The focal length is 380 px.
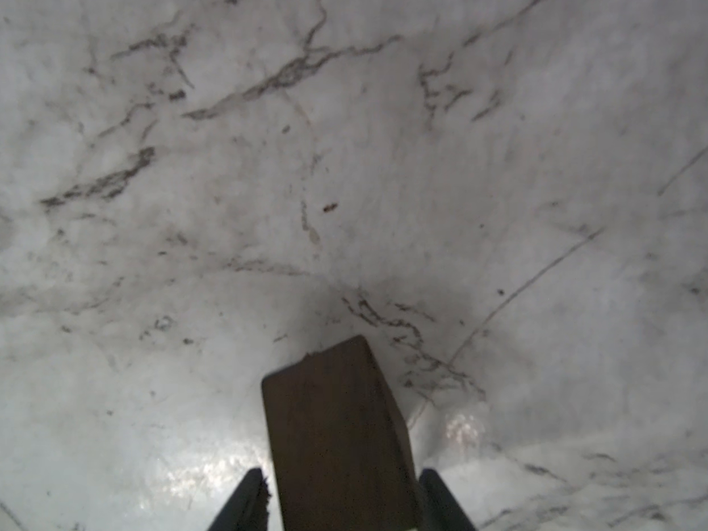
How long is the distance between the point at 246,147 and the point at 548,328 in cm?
8.0

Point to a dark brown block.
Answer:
[340, 449]

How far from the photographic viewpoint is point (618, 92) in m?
0.079

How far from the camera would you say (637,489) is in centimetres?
10.1

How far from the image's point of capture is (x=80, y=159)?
0.278 feet

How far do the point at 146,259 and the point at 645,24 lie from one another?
0.115 metres

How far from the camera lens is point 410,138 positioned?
3.24 inches

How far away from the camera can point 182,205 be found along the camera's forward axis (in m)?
0.087

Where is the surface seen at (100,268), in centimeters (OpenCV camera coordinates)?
(-6.1, 0.1, 9.1)

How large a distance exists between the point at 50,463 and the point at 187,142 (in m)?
0.094

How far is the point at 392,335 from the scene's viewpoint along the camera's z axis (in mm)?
93

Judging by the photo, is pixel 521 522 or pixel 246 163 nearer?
pixel 246 163

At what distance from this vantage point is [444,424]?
98 mm

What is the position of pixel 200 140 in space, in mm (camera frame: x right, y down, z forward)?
(-34, -26, 83)

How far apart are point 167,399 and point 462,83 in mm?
100

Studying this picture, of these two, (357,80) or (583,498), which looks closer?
(357,80)

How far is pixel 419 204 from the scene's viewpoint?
85 mm
